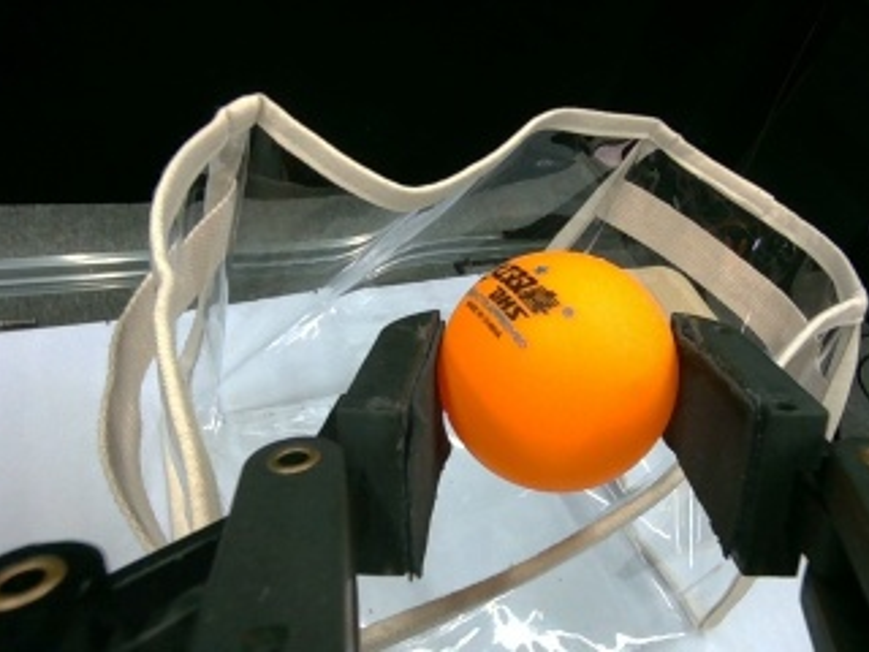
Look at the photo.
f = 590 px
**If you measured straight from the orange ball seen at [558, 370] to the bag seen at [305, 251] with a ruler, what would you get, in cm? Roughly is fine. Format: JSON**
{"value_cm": 22}

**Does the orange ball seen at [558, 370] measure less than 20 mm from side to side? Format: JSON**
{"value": false}

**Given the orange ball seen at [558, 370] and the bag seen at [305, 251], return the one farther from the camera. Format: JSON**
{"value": "bag"}

